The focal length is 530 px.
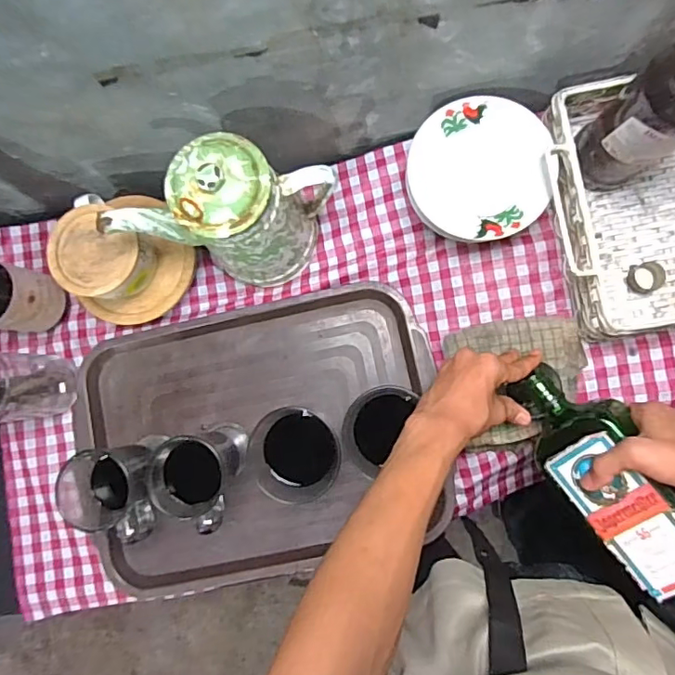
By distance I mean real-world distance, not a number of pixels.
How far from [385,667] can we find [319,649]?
51 millimetres

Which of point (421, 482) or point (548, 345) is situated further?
point (548, 345)

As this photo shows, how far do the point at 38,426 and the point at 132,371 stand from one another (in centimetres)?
13.2

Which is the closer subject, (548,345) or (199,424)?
(548,345)

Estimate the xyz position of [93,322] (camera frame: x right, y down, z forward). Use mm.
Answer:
(-306, -19, 664)

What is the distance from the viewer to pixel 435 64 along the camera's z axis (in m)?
0.496

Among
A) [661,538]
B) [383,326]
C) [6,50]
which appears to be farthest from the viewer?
[383,326]

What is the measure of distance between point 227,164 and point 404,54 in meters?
0.193

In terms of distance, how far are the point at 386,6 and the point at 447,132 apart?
0.167 m

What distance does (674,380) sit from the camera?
57.3 centimetres

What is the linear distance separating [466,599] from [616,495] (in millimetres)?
159

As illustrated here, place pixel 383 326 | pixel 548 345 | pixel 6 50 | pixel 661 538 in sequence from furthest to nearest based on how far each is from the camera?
pixel 383 326 → pixel 548 345 → pixel 661 538 → pixel 6 50

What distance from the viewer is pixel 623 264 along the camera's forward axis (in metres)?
0.585

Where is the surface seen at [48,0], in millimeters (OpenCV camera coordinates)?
(-199, -232, 352)

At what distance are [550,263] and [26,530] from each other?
0.691m

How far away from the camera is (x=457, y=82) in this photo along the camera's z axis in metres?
0.528

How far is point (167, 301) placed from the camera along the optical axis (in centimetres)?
63.6

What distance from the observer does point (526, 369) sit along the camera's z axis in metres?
0.514

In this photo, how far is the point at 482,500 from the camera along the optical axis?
650mm

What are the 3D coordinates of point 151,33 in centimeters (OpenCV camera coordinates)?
(-14.3, -23.4, 39.7)

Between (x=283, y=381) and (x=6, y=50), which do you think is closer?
(x=6, y=50)

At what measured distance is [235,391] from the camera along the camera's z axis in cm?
65.7

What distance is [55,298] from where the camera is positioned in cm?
64.7
